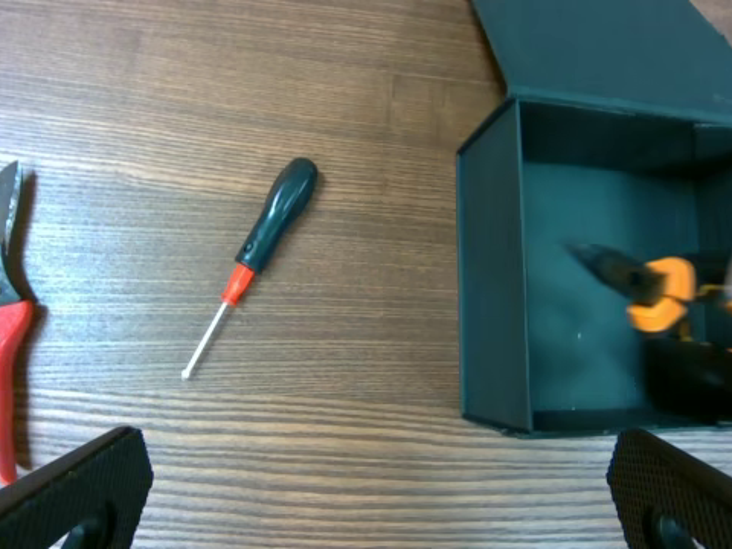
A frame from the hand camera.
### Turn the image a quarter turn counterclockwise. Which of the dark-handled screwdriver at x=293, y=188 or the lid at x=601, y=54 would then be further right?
The dark-handled screwdriver.

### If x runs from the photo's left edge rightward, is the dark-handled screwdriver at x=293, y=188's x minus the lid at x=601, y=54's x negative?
Yes.

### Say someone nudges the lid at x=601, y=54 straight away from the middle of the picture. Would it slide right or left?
Right.

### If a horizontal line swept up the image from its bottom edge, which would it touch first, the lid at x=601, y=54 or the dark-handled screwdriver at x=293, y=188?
The dark-handled screwdriver.

